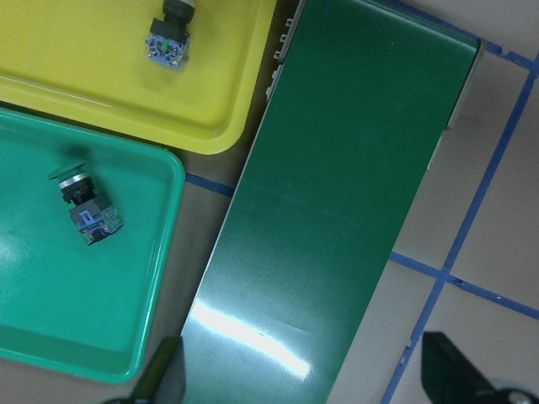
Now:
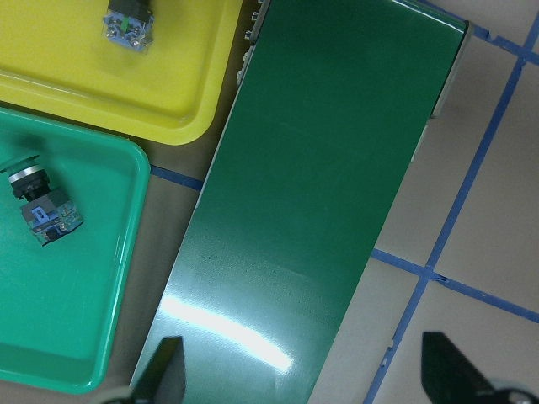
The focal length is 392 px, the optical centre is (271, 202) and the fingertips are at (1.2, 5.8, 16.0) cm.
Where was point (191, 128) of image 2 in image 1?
[223, 139]
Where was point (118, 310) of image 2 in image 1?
[153, 307]
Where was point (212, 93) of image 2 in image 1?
[243, 108]
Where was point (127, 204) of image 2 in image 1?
[163, 209]
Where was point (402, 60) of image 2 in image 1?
[419, 75]
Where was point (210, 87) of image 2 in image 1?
[241, 101]
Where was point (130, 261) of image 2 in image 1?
[166, 261]
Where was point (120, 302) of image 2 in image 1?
[156, 299]
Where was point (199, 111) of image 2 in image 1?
[230, 123]
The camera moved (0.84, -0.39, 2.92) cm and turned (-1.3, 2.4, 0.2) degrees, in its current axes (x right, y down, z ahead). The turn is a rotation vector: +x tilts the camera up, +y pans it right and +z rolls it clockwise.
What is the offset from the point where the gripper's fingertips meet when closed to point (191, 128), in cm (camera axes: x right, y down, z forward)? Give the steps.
Same point in image 1: (223, 139)
Lens distortion: small
With the camera's turn undone = (223, 139) rotated by (1.3, -2.4, -0.2) degrees = (206, 130)
Disparity in x = 206 - 191 = 15 px
Pixels from centre = 206 - 271 = -65 px
Depth = (focal length * move right - pixels from centre * move ahead) / disparity = (392 * 0.84 - (-65) * 2.92) / 15 = (329.28 - (-189.8)) / 15 = 519.08 / 15 = 34.6 cm
Right of the camera = (x - centre x) * depth / focal length = (191 - 271) * 34.6 / 392 = -7.1 cm
Down from the camera = (y - centre y) * depth / focal length = (128 - 202) * 34.6 / 392 = -6.5 cm
From the fingertips = (right, down, depth) - fingertips = (-7.1, -6.5, 34.6) - (1.2, 5.8, 16.0) = (-8.3, -12.3, 18.6) cm
Would the fingertips close on that exact spot? no
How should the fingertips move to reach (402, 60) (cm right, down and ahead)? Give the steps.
Same point in image 1: (419, 75)
Lens distortion: small
With the camera's turn undone = (419, 75) rotated by (1.3, -2.4, -0.2) degrees = (401, 67)
Disparity in y = 67 - 60 = 7 px, too small to triangulate
Depth by eye ~ 30.7 cm
Right of the camera = (x - centre x) * depth / focal length = (402 - 271) * 30.7 / 392 = 10.3 cm
Down from the camera = (y - centre y) * depth / focal length = (60 - 202) * 30.7 / 392 = -11.1 cm
From the fingertips = (right, down, depth) - fingertips = (10.3, -11.1, 30.7) - (1.2, 5.8, 16.0) = (9.1, -16.9, 14.7) cm
Would the fingertips close on that exact spot? no
